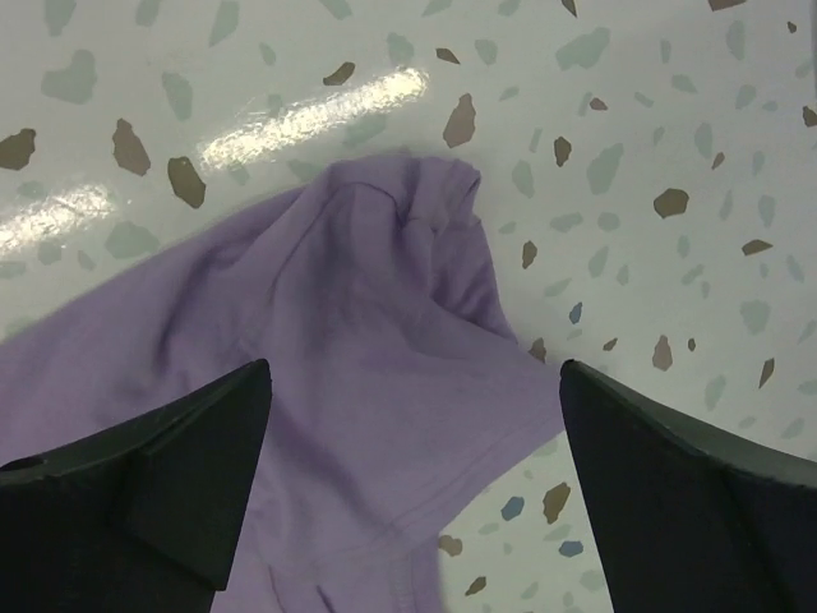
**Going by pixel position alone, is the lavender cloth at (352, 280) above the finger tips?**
yes

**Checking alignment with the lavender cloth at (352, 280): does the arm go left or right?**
left

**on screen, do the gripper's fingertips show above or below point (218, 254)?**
below

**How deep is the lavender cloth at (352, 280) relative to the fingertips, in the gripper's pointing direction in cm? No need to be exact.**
7 cm

